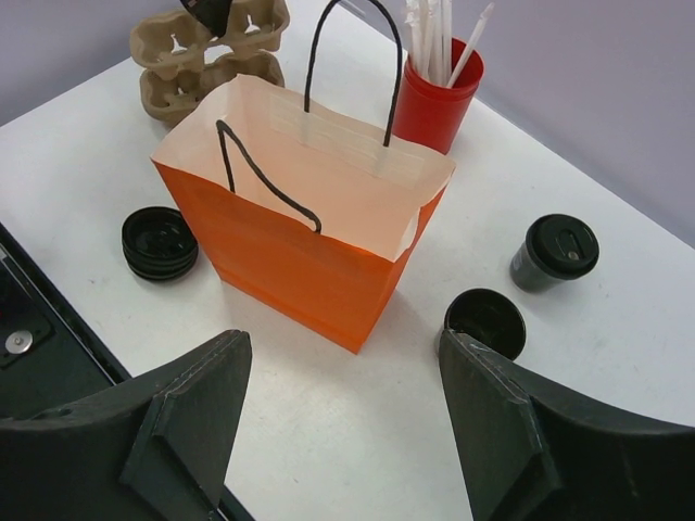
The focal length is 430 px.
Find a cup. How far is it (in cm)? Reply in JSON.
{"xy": [558, 252], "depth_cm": 51.1}
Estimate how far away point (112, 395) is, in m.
0.080
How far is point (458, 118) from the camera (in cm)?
61.5
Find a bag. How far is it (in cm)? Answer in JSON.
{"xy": [317, 236], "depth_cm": 32.1}
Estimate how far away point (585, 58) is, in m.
0.613
